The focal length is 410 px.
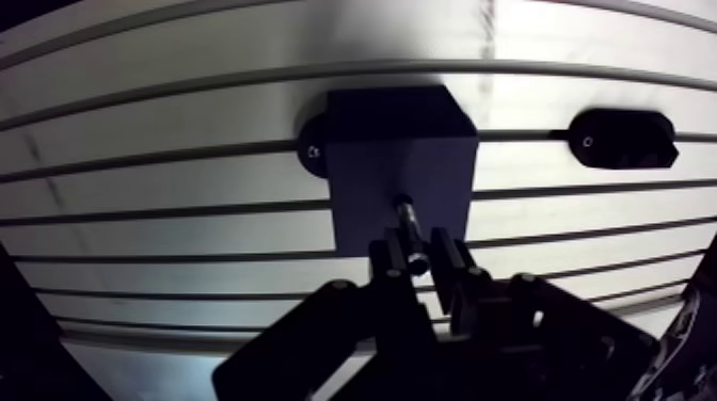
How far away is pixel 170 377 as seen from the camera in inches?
17.12

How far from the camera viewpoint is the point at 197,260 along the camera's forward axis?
1.104 ft

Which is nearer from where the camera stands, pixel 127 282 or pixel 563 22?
pixel 563 22

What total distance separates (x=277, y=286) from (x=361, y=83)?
0.632 feet

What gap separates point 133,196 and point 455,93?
0.815 feet

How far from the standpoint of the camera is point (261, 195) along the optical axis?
0.961ft

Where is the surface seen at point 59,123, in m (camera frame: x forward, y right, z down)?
(0.251, -0.215, -0.062)

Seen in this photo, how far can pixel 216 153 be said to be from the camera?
277 millimetres

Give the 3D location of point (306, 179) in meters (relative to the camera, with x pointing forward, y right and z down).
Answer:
(0.285, -0.025, -0.017)

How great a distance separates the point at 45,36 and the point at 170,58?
0.337ft

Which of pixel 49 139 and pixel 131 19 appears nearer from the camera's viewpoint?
pixel 131 19

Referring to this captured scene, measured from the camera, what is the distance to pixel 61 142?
0.261 meters

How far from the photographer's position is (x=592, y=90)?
0.240m

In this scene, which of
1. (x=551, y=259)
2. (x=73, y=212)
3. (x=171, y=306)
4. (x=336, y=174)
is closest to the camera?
(x=336, y=174)

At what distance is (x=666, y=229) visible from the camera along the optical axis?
319 millimetres

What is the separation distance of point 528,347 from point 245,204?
9.54 inches

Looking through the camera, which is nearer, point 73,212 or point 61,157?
point 61,157

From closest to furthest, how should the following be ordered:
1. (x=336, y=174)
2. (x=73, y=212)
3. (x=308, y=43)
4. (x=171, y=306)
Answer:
(x=336, y=174) < (x=308, y=43) < (x=73, y=212) < (x=171, y=306)

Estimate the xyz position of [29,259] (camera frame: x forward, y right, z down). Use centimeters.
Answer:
(34.4, -33.9, 6.0)

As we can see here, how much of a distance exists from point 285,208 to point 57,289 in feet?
0.980

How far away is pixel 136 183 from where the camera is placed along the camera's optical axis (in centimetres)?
28.6

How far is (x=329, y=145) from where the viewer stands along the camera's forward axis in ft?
0.627

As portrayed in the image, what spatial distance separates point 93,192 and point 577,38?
0.376 m
